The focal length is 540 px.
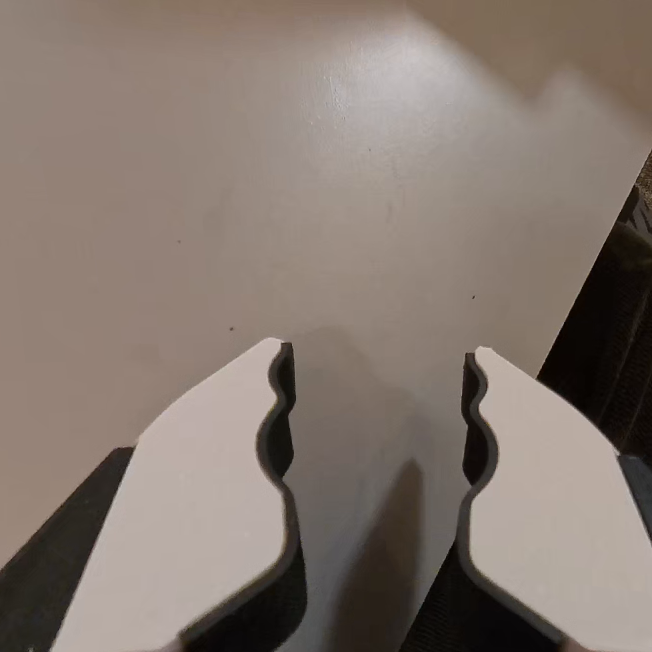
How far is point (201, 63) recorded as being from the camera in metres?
0.18

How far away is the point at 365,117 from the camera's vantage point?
18.7cm

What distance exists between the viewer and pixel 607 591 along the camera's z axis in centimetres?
6.2

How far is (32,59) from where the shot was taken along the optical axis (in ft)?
0.55

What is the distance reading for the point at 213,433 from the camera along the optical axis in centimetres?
9.8

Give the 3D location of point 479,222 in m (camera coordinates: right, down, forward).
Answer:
(0.054, -0.034, 0.184)

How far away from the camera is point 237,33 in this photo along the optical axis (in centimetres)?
18.5

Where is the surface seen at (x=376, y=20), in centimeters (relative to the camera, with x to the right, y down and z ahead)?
(2.0, -10.3, 20.0)

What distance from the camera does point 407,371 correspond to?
161 mm

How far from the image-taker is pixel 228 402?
0.11 m

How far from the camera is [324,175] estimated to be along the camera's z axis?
0.579 ft
